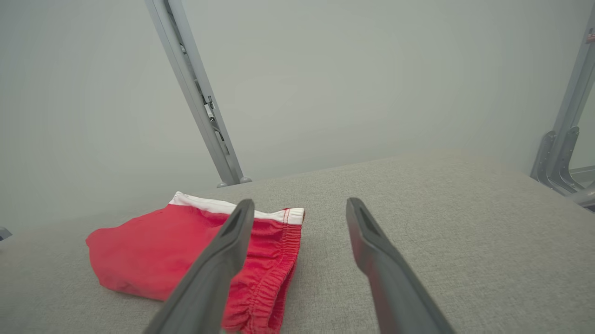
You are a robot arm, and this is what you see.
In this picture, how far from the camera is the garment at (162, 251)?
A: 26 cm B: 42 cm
A
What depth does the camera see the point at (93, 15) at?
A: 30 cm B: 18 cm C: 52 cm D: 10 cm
C
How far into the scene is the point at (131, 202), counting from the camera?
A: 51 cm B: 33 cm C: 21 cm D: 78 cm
D
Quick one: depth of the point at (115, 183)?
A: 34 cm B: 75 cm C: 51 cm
B
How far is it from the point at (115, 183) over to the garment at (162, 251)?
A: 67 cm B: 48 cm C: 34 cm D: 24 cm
A
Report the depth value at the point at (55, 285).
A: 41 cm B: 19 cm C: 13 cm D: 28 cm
D
